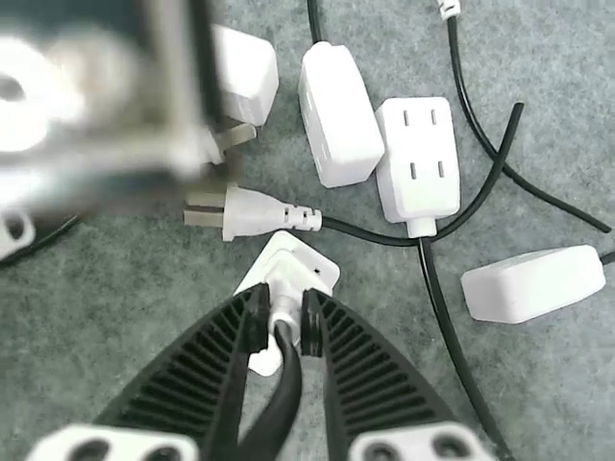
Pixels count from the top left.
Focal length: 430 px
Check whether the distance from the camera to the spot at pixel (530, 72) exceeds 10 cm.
Yes
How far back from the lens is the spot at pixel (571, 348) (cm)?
19.8 cm from the camera.
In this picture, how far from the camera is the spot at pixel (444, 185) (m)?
Roughly 0.176 m from the viewpoint.
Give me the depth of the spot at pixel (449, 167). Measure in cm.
About 17.7 cm.
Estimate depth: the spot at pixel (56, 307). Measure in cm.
16.5 cm from the camera.
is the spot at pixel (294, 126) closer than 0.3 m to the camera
Yes
